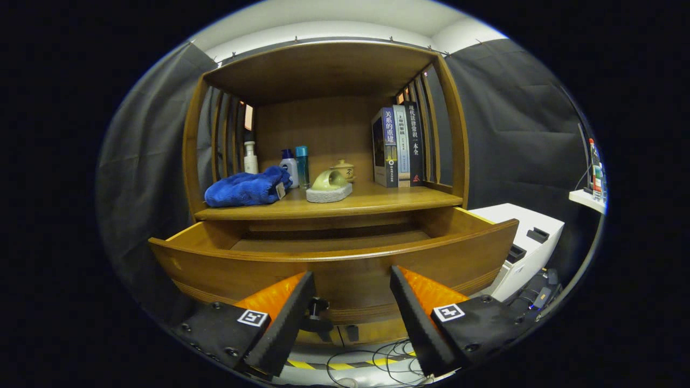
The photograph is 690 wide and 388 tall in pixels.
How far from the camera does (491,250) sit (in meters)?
0.152

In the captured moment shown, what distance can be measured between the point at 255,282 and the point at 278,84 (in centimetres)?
56.5

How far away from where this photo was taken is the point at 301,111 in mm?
563

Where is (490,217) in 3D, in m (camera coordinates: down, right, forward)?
(0.073, 0.539, 0.509)

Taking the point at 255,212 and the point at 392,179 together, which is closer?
the point at 255,212

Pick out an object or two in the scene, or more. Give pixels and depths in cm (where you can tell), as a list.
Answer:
- blue towel (246, 188): 30.7 cm
- tabletop (378, 202): 31.2 cm
- small teapot (343, 170)

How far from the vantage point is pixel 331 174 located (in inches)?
14.37

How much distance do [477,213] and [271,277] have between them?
0.730 meters

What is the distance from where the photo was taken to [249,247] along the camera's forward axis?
0.386 m

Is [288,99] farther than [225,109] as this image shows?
Yes

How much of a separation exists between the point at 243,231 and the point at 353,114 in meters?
0.588

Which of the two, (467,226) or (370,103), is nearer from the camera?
(467,226)

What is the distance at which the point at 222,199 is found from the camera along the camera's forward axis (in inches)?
11.80

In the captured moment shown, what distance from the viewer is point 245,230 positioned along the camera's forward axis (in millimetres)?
463

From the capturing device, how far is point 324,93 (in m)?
0.513

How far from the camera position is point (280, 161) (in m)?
0.610

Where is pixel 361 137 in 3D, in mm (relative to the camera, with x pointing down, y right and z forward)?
(-265, 45, 605)

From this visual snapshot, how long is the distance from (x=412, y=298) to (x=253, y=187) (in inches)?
13.02
